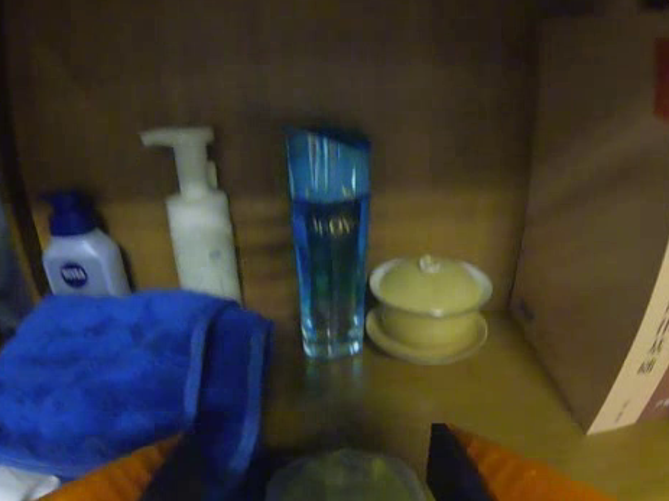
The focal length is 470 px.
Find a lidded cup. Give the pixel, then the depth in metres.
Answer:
(431,303), 0.311 metres

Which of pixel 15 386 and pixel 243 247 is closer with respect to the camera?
pixel 15 386

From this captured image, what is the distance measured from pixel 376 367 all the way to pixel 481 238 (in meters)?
0.151

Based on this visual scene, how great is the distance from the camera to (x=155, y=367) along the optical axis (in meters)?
0.219

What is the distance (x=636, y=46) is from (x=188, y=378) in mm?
299

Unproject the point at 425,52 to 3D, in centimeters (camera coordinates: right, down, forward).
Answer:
(6.9, -16.8, 32.0)

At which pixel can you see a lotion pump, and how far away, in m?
(197, 217), 0.331 m

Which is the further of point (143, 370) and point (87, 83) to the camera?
point (87, 83)

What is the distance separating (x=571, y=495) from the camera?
0.297 feet

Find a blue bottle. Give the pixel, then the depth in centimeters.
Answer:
(328, 241), 31.0 centimeters

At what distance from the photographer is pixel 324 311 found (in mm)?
335

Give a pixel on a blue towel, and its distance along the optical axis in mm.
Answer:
[106,383], 213 mm

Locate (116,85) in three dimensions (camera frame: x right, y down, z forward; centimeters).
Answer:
(-16.9, -14.9, 32.2)

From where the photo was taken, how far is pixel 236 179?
1.178 feet

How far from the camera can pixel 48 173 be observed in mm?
350

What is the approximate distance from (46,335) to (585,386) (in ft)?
1.141

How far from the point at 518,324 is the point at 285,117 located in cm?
27.6

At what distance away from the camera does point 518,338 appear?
369 millimetres

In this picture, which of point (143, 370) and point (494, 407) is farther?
point (494, 407)

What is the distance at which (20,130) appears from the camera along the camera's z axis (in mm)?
331

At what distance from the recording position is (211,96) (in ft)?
1.083
